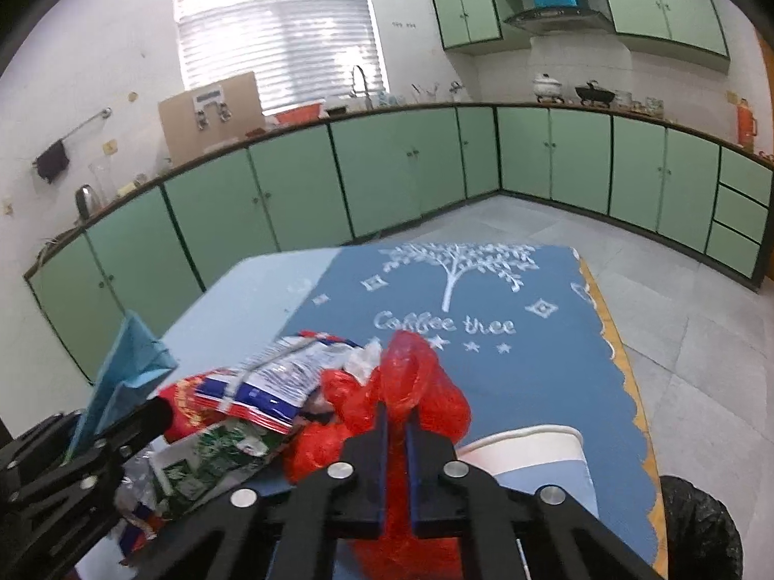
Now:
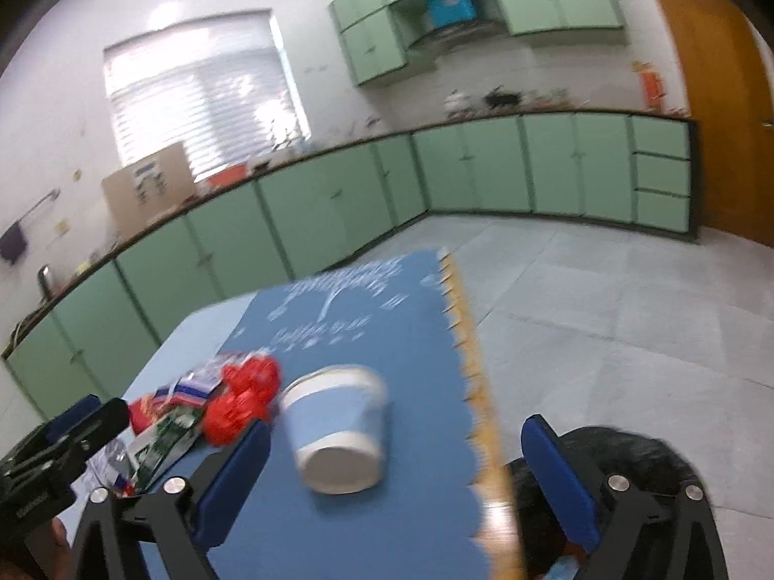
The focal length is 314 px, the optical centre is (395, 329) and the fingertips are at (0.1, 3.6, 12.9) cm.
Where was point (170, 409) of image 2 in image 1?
[225, 419]
